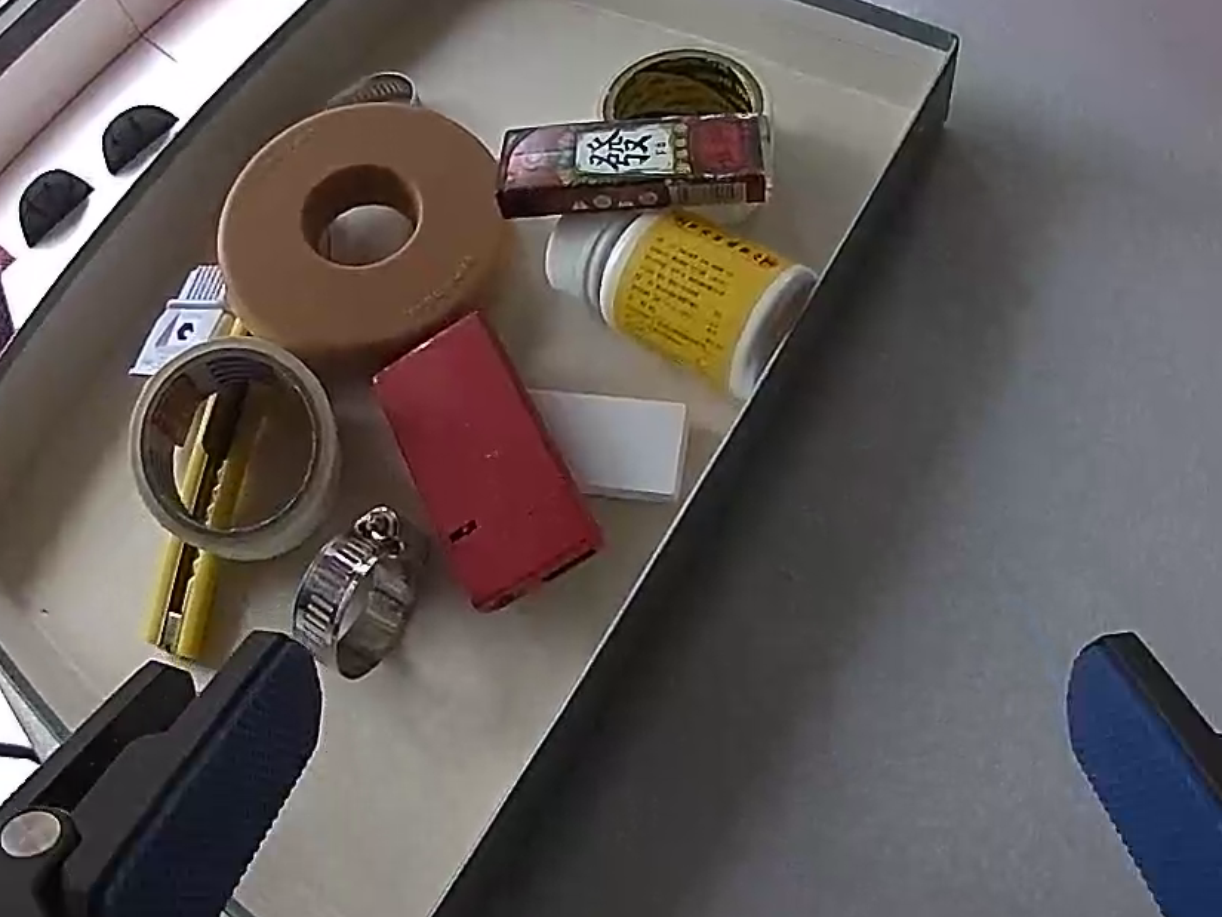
hose clamp position in the image	(362, 588)
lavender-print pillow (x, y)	Can't see any lavender-print pillow
pixel of the red flat case	(485, 462)
